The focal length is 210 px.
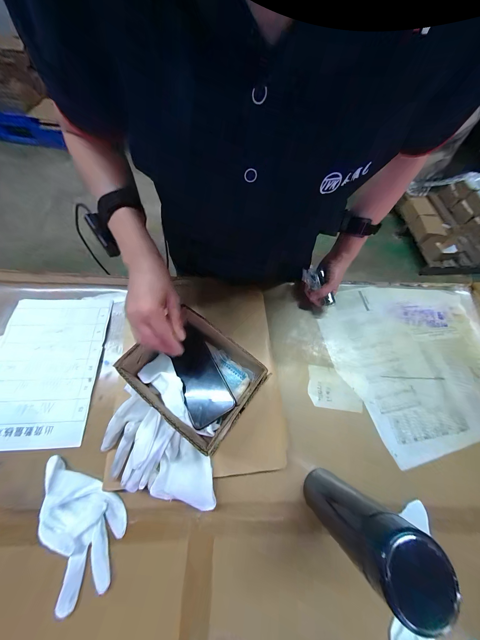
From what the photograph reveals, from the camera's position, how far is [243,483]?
0.375 m

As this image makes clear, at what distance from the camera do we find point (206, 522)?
13.76 inches

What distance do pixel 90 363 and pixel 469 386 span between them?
0.804 meters

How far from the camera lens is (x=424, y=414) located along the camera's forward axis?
1.373 feet

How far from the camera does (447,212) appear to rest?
1.731 m

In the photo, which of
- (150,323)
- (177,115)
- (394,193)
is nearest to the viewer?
(150,323)

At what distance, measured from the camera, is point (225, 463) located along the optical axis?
36.4 centimetres

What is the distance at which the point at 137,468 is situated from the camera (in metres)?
0.323

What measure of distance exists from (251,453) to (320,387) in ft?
0.629

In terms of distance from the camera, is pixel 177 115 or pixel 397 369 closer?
pixel 177 115

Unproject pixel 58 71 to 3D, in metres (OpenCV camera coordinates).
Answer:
(-0.212, -0.290, 0.244)

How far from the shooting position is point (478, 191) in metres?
1.774

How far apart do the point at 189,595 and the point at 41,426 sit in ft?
1.201

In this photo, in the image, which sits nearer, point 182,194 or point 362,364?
point 182,194

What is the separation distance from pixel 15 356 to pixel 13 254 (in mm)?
274

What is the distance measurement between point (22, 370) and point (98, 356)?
14.7cm

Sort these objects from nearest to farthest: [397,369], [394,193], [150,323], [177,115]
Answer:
[150,323]
[177,115]
[394,193]
[397,369]

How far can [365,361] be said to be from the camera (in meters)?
0.473

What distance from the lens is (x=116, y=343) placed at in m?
0.455

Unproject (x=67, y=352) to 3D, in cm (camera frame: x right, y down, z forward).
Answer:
(-36.3, 6.7, 44.0)

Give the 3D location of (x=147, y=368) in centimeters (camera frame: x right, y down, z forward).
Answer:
(-16.4, 8.7, 37.0)

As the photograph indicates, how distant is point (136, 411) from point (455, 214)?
8.787ft

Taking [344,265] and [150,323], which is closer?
[150,323]
